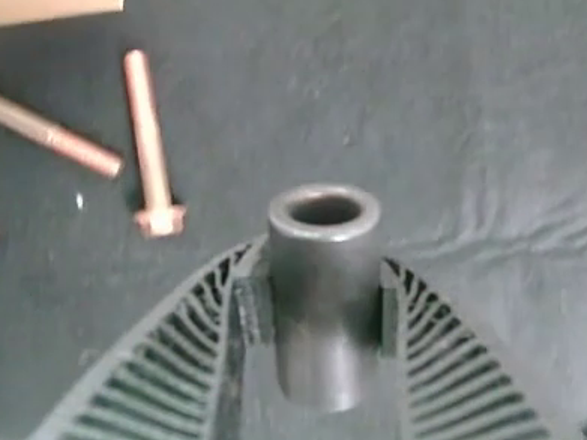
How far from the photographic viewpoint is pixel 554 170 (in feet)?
0.864

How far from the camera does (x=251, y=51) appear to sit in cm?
26.9

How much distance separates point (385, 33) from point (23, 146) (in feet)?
0.505

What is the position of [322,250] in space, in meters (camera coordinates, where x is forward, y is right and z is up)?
(0.113, 0.005, -0.005)

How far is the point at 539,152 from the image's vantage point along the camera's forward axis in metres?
0.263

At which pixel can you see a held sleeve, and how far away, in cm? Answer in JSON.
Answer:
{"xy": [323, 244], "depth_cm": 11.2}

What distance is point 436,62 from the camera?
10.36 inches

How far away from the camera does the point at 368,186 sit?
0.272 m

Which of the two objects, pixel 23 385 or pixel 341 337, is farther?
pixel 23 385

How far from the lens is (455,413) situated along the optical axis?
9.0cm

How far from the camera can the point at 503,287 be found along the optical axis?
0.270m

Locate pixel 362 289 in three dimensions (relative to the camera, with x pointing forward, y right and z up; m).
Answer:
(0.118, 0.012, -0.012)

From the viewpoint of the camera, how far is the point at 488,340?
10.1 cm

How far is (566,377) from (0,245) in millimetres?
234

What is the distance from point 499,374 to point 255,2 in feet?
0.683

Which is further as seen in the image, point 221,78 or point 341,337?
point 221,78

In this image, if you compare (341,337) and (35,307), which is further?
(35,307)

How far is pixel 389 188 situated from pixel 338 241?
0.162 metres
